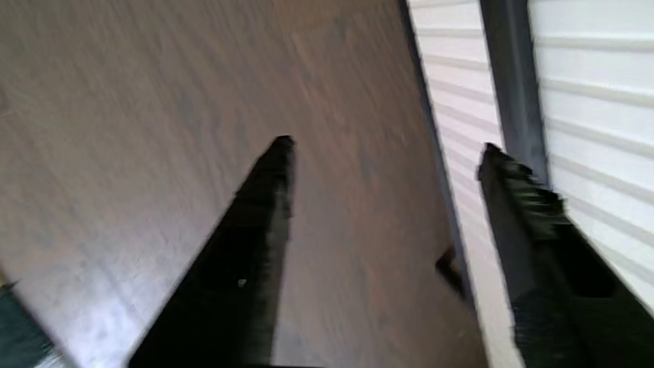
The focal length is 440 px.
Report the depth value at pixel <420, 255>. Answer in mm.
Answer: 569 mm.
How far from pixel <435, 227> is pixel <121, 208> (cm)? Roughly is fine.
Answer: 37 cm.
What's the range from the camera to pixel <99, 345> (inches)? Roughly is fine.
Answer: 20 in.
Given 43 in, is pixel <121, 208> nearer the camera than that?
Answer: Yes.
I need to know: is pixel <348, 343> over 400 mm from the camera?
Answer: Yes.
